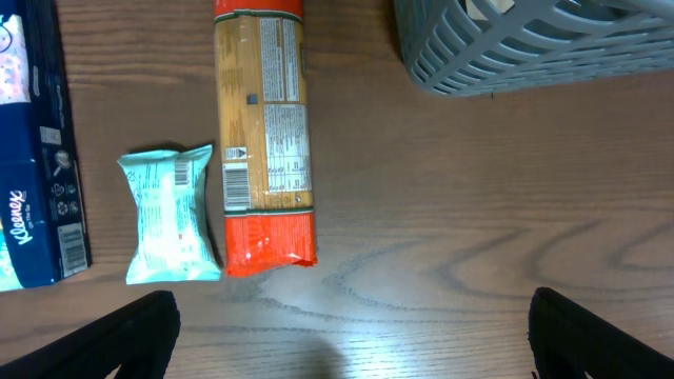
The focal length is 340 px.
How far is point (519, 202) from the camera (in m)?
0.362
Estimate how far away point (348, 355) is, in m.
0.355
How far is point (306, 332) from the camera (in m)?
0.352
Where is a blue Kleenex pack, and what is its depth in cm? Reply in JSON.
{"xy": [31, 158], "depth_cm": 28.0}
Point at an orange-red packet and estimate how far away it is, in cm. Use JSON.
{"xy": [263, 137], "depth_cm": 31.0}
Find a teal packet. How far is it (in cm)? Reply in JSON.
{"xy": [169, 215], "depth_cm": 30.6}
